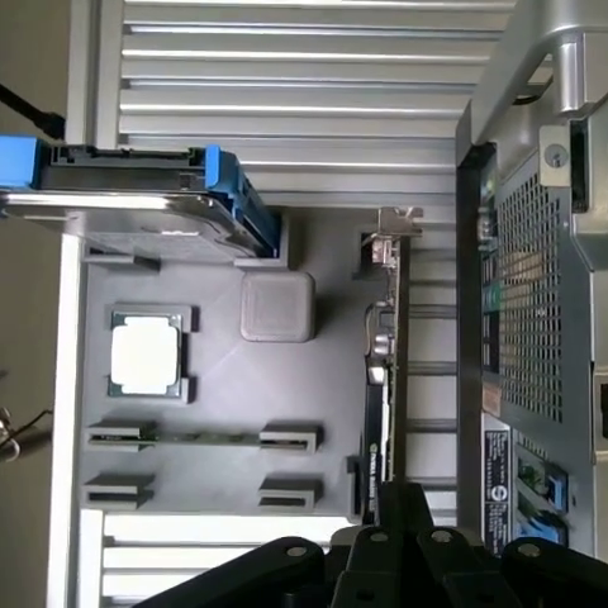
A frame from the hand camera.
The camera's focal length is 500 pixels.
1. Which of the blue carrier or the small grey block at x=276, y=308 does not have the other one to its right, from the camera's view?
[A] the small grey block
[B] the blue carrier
[A]
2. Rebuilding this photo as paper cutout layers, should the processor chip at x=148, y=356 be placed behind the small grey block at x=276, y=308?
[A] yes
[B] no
[A]
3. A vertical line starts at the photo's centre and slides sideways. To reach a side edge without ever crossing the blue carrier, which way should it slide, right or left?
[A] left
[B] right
[B]
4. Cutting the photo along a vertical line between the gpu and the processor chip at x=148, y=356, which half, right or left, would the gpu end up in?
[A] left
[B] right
[B]
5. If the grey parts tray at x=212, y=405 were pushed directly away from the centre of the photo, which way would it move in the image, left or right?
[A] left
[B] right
[A]
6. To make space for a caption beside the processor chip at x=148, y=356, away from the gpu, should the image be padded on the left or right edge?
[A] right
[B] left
[B]
